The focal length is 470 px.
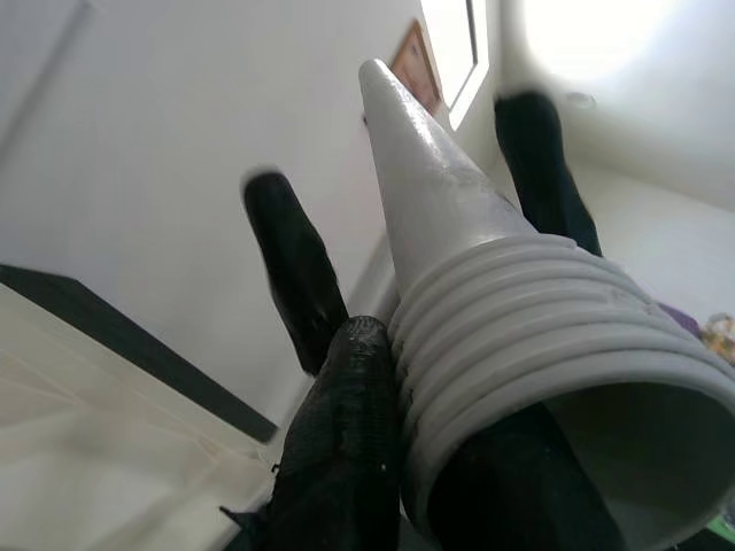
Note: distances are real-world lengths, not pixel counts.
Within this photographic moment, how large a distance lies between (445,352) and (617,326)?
0.88 inches

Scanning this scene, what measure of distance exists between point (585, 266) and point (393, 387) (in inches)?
1.30

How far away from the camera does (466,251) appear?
0.241ft

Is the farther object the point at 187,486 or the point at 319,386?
the point at 187,486

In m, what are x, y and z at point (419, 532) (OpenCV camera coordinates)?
(0.006, 0.033, 0.060)

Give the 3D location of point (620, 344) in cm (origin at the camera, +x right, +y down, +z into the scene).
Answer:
(3.1, 0.9, 5.8)

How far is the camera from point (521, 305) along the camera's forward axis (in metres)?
0.062

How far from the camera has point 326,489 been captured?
0.201 feet

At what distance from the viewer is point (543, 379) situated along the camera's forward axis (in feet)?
0.182

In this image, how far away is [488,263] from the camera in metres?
0.069

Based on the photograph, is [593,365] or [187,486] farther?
[187,486]

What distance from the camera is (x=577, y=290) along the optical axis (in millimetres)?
63

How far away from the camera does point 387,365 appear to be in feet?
0.232

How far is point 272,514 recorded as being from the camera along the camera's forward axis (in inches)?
2.41

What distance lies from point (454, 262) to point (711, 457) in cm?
4.5

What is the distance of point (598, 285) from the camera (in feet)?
0.214

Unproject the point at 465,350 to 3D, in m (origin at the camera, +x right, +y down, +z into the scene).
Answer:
(0.012, 0.010, 0.062)

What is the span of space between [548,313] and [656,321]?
0.016m

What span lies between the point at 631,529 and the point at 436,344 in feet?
0.142

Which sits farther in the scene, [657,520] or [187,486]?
[187,486]

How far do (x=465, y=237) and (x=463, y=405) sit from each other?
3.4 centimetres
